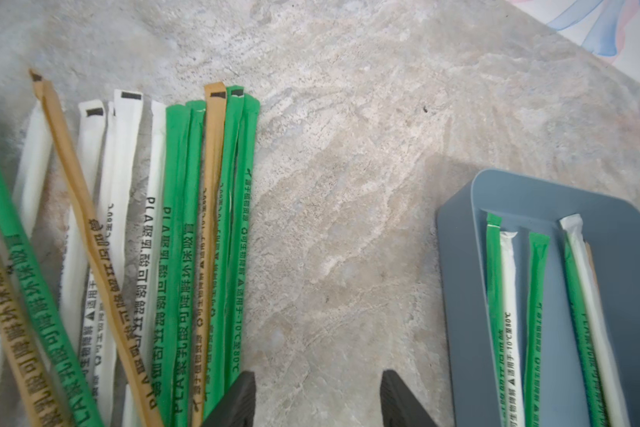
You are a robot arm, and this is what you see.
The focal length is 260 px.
[request] To grab the white printed straw near 35,186, do I steer left or right? Return JSON.
[reply] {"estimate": "left"}
[request] Is the gripper currently to the right of the green straw near 40,302, so that it must move left? Return JSON.
[reply] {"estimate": true}
[request] How far must the jaws travel forward to reach the level of the white printed straw near 35,186 in centimetres? Return JSON.
[reply] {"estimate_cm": 7.1}
[request] Estimate the distance from the camera to the green straw near 40,302. In centimetres, please. Return JSON.
[reply] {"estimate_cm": 11.5}
